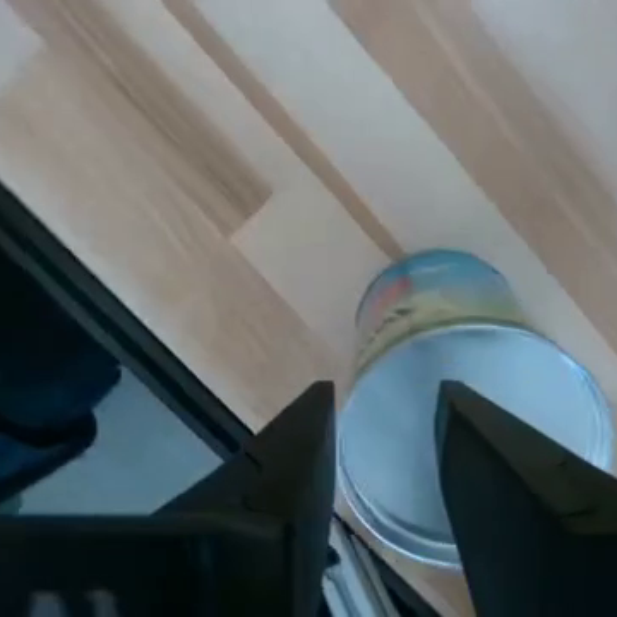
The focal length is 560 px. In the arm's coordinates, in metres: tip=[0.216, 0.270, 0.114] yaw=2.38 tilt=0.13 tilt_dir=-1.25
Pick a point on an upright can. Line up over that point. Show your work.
Upright can: pixel (533, 391)
Spot straight below the gripper: (388, 373)
Error right in the picture: about 0.032 m
Error up in the picture: about -0.003 m
Picture right, in the arm's axes = (cos(yaw), sin(yaw)) = (cos(2.38), sin(2.38)) = (-0.724, 0.690)
Picture up, in the arm's axes = (-sin(yaw), cos(yaw)) = (-0.690, -0.724)
Move = error right * picture right + error up * picture up = 0.032 * (-0.724, 0.690) + (-0.003) * (-0.690, -0.724) = (-0.021, 0.024) m
Goal = tip + move = (0.216, 0.270) + (-0.021, 0.024) = (0.195, 0.294) m
Length of the move = sqrt((-0.021)^2 + 0.024^2) = 0.032 m
Lined up to begin with (within 0.02 m)? 0.032 >= 0.02, so no
